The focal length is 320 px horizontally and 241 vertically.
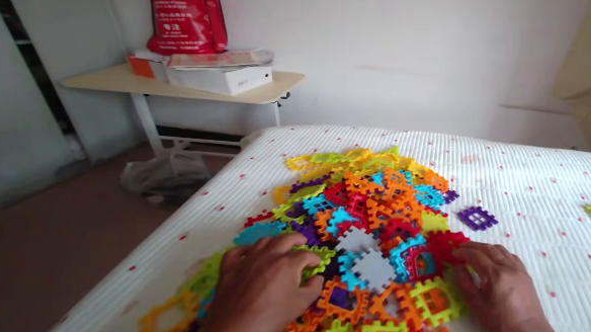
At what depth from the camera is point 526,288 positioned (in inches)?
12.57

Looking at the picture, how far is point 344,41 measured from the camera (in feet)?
3.894

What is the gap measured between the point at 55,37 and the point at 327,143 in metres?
1.406

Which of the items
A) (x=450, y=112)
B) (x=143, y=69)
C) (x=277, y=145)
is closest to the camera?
(x=277, y=145)

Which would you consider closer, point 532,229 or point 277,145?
point 532,229

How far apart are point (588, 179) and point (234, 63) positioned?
4.301 feet

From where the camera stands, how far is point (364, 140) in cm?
72.5

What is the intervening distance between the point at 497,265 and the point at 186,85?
126.0cm

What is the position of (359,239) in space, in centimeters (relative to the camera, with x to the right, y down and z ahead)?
(8.6, 12.7, 45.6)

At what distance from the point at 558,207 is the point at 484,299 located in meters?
0.306

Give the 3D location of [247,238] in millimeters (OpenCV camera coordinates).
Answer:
(-52, 118, 493)

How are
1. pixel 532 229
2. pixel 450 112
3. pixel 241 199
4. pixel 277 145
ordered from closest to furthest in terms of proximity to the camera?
pixel 532 229 → pixel 241 199 → pixel 277 145 → pixel 450 112

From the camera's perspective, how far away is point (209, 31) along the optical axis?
4.471 ft

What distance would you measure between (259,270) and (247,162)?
1.204 feet

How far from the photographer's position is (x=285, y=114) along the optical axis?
154.4 centimetres

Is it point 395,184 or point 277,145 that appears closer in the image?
point 395,184

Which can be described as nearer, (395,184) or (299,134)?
(395,184)

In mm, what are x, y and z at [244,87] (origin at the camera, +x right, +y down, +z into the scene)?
(-191, -391, 1274)

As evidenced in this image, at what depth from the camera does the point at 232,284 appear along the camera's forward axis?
371 millimetres

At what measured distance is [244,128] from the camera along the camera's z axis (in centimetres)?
188.1

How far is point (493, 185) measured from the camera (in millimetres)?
551

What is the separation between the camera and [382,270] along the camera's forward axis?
41.5cm

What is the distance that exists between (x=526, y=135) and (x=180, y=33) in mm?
1562
